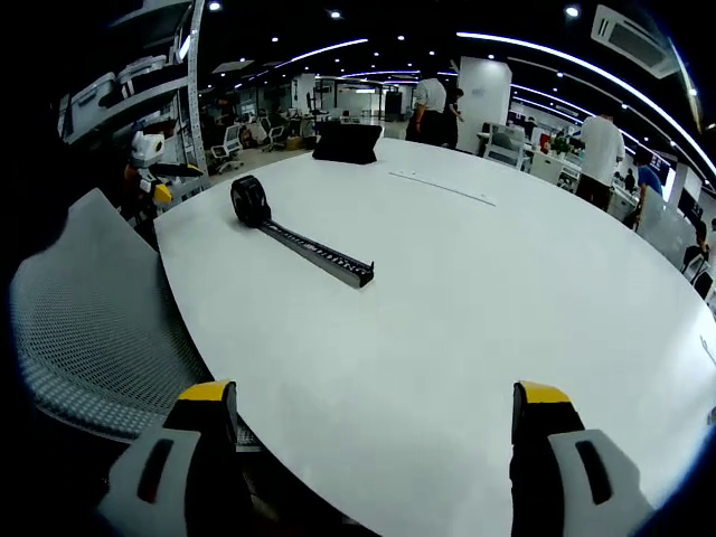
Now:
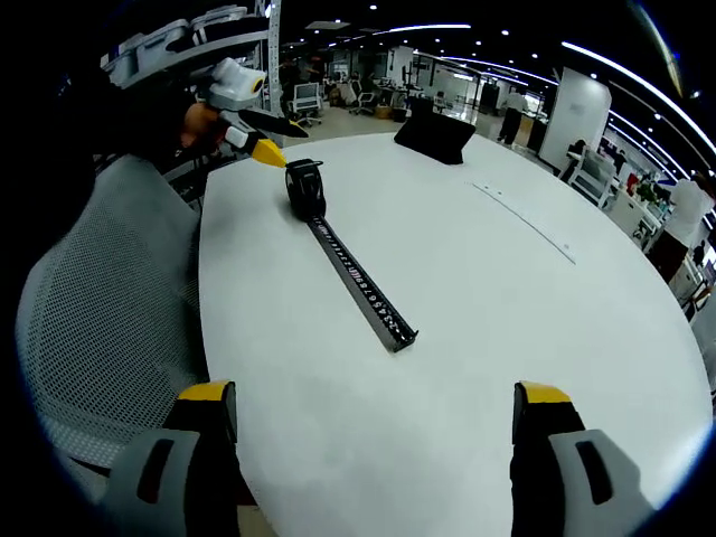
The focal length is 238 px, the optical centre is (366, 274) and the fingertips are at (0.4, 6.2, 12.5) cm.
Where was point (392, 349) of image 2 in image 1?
[357, 285]
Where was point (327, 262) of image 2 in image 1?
[284, 249]
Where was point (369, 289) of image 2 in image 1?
[325, 252]
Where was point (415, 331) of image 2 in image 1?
[370, 265]
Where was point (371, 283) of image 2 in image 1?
[325, 248]
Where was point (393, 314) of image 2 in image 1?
[349, 261]
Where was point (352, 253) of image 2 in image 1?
[303, 235]
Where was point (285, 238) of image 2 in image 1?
[242, 243]
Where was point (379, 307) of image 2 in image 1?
[337, 260]
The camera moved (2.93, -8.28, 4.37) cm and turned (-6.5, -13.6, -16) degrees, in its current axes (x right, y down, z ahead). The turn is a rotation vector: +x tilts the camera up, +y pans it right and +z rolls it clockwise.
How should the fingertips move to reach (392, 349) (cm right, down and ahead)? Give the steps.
Same point in image 1: (357, 285)
Lens distortion: small
Without the rotation = (357, 285) rotated by (6.5, 13.6, 16) degrees = (415, 263)
Parallax in y = 263 - 349 = -86 px
Pixels from centre = 263 - 274 = -11 px
Depth = (focal length × move down - pixels from centre × move ahead) / parallax = (238 × (-8.28) - (-11) × 4.37) / (-86) = (-1970.64 - (-48.07)) / (-86) = -1922.57 / (-86) = 22.4 cm
Right of the camera ≈ 2.5 cm
Down from the camera ≈ 7.3 cm
Offset = (right, down, depth) - fingertips = (2.5, 7.3, 22.4) - (0.4, 6.2, 12.5) = (2.1, 1.1, 9.9) cm
Would closing now pinch that exact spot? no
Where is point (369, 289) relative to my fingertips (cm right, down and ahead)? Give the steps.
Same point in image 1: (325, 252)
Lens distortion: small
Without the rotation = (325, 252) rotated by (6.5, 13.6, 16) degrees = (393, 222)
Parallax in y = 222 - 289 = -67 px
Pixels from centre = 222 - 274 = -52 px
Depth = (focal length × move down - pixels from centre × move ahead) / parallax = (238 × (-8.28) - (-52) × 4.37) / (-67) = (-1970.64 - (-227.24)) / (-67) = -1743.4 / (-67) = 26.0 cm
Right of the camera = (x - centre x) × depth / focal length = (369 - 366) × 26.0 / 238 = 0.3 cm
Down from the camera = (y - centre y) × depth / focal length = (289 - 274) × 26.0 / 238 = 1.6 cm
Offset = (right, down, depth) - fingertips = (0.3, 1.6, 26.0) - (0.4, 6.2, 12.5) = (-0.1, -4.6, 13.5) cm
Would closing now pinch that exact spot? no
